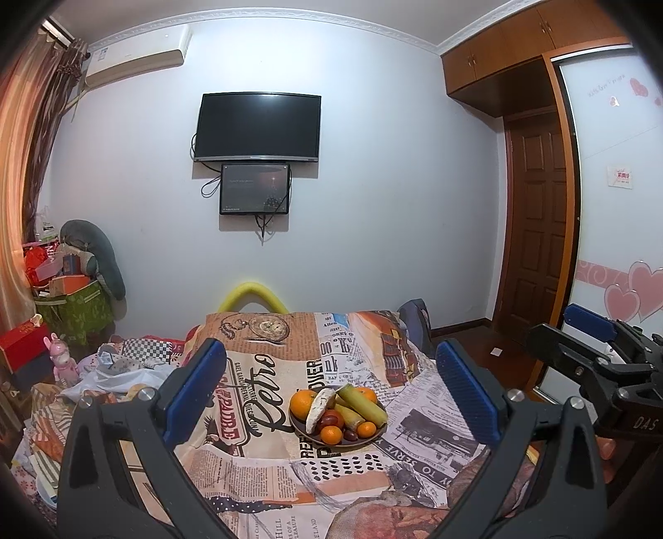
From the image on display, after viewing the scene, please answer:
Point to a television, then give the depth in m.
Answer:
(257, 126), 1.244 m

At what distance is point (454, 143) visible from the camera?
5.543 ft

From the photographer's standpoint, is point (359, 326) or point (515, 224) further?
point (515, 224)

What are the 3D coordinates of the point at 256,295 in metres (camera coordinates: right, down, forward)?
(-0.459, 0.174, 1.492)

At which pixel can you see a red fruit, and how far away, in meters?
[331,419], 0.387 meters

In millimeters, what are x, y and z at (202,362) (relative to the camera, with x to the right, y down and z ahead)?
(-53, 39, 89)

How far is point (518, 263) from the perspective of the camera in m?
1.780

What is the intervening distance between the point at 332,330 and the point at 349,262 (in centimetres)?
88.2

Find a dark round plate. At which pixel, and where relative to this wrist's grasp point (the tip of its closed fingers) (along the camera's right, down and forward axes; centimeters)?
(365, 440), offset (5.8, 27.1, 24.0)

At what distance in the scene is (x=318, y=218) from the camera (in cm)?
152.6

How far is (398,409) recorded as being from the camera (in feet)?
1.547

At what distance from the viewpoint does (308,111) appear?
4.281 feet

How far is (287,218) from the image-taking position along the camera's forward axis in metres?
1.476

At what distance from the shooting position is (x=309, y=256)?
1.559 m

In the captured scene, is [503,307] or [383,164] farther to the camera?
[503,307]

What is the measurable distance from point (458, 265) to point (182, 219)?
2.030 m

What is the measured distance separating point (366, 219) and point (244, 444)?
1452mm

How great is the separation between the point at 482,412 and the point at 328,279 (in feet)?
5.116

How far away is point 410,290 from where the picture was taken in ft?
5.969

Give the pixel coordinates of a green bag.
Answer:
(78,311)

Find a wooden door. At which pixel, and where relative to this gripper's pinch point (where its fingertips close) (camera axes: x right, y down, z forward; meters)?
(534, 231), offset (1.659, -0.323, 1.460)

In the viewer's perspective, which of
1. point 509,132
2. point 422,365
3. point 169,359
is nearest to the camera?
point 422,365

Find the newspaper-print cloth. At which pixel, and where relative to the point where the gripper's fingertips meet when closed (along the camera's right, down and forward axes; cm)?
(257, 476), offset (-11.8, 29.6, 15.7)
